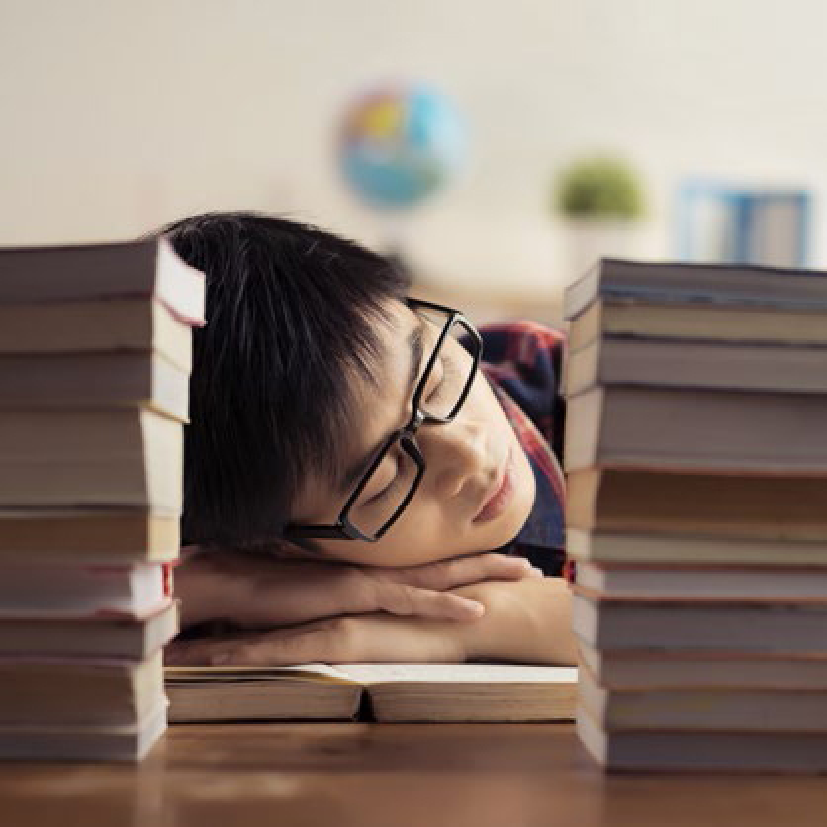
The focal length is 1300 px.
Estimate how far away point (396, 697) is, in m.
0.688
